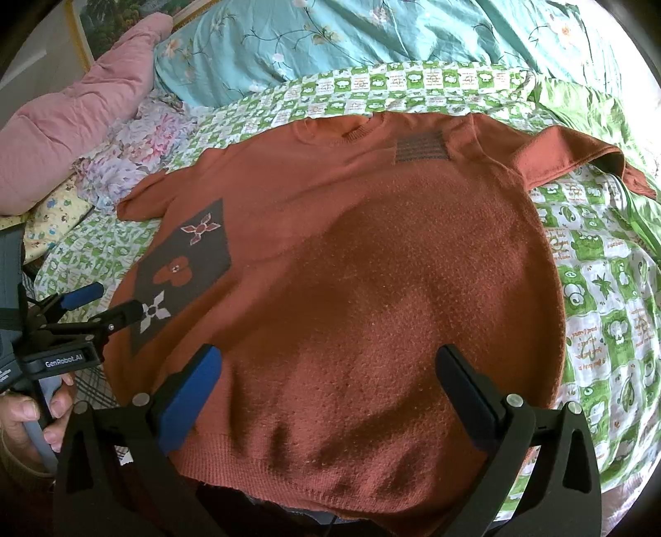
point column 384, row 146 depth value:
31.0 cm
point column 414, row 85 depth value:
40.9 cm
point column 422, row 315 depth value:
15.1 cm
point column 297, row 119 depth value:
42.3 cm
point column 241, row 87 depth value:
53.3 cm
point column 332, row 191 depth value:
26.2 cm
